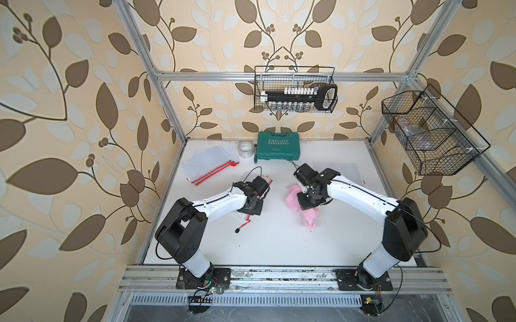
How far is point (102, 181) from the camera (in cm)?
65.4
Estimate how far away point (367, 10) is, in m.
0.744
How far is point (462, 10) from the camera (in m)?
0.699
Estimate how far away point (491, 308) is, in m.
0.607
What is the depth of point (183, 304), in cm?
71.0
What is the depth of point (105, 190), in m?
0.678
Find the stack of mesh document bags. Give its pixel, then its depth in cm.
(198, 168), 108.7 cm
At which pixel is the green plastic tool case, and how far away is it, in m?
(271, 146), 1.135 m
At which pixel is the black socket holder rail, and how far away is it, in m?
(289, 99), 0.857 m
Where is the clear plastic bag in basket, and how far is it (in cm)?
(419, 138), 71.3 cm
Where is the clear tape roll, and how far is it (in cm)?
(246, 149), 117.8 cm
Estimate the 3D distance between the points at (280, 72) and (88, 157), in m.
0.805
